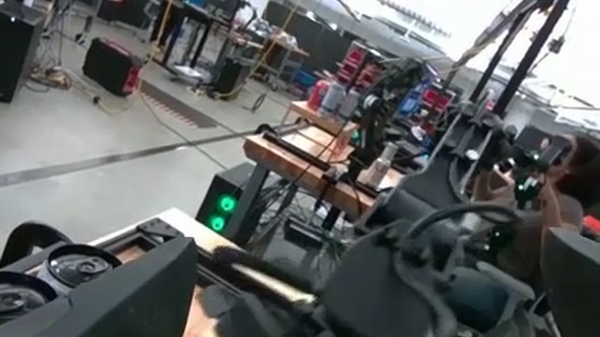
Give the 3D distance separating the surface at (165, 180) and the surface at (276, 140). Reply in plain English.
About 1.57 meters apart.

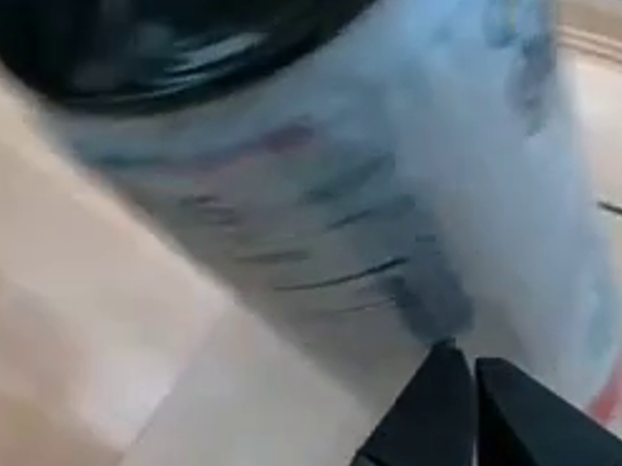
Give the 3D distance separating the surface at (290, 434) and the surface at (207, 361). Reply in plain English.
About 0.04 meters apart.

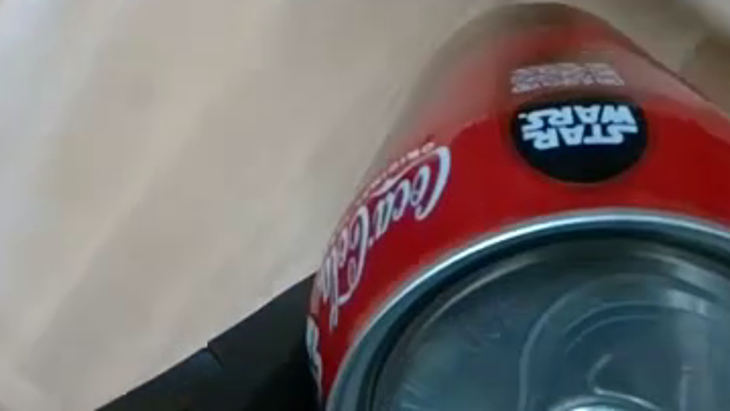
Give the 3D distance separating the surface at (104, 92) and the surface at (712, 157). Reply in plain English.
About 0.26 meters apart.

